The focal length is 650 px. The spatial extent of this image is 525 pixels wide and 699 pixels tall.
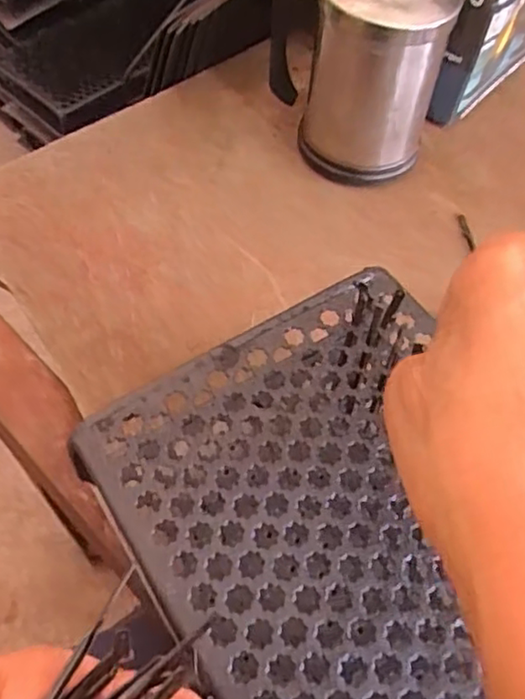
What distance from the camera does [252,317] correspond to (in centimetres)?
54.7

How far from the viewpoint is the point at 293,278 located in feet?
1.706

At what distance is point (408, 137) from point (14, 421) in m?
0.294

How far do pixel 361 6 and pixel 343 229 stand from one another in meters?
0.169

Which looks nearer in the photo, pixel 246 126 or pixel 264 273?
pixel 246 126

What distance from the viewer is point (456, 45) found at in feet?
1.354

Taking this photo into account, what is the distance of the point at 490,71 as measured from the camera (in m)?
0.447

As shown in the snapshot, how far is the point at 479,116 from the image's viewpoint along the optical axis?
1.545 ft

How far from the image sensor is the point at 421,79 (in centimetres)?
37.6

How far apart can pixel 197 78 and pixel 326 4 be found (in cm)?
15.6

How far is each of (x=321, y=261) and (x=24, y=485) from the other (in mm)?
645

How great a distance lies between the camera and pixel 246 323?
55.1 centimetres

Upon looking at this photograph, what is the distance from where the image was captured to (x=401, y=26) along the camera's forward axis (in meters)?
0.341

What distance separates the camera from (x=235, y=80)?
0.482 m

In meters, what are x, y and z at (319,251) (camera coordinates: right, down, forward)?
(0.044, -0.076, 0.500)

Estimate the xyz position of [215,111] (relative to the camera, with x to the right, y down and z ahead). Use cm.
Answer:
(-3.3, -16.8, 46.0)

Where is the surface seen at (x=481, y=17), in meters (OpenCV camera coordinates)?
(0.135, -0.205, 0.395)

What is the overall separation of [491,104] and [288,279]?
0.201 m

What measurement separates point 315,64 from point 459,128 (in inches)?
5.17
